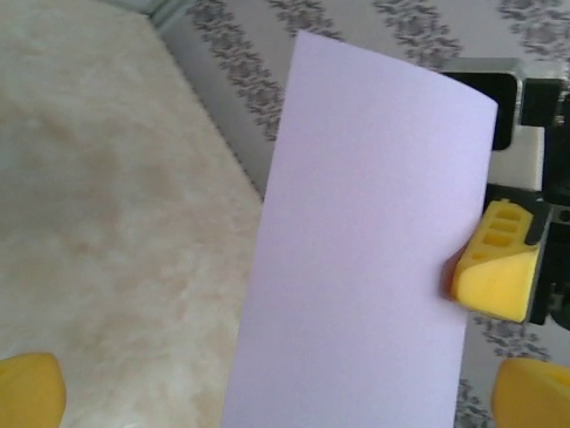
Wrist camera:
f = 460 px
point x=175, y=199 distance from lens ... 21.7 in
farther of point x=405, y=93 and point x=168, y=56 ... point x=168, y=56
point x=0, y=399 to point x=429, y=419 dist ... 6.1 in
depth order point x=0, y=399 vs point x=429, y=419 - farther ... point x=429, y=419
depth at point x=90, y=297 ... 14.8 in
estimated depth of point x=440, y=170 ... 6.8 in
Euclidean point x=175, y=199–point x=90, y=297 ... 7.7 in
point x=440, y=170 distance from point x=168, y=56 ... 26.7 in
